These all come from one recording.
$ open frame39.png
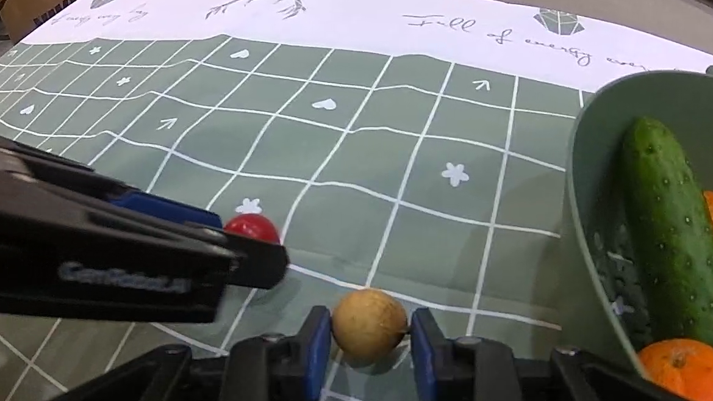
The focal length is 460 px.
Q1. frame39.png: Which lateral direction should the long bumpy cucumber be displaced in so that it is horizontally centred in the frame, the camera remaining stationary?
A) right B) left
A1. B)

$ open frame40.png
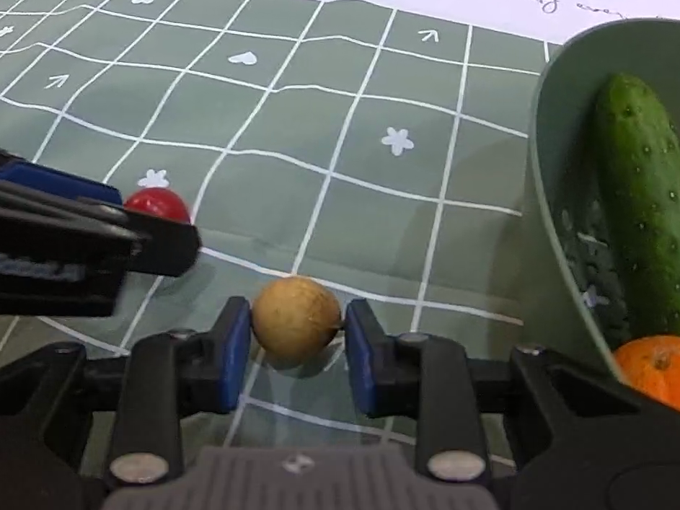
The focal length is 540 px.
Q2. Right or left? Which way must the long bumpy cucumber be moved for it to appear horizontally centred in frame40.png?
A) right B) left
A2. B)

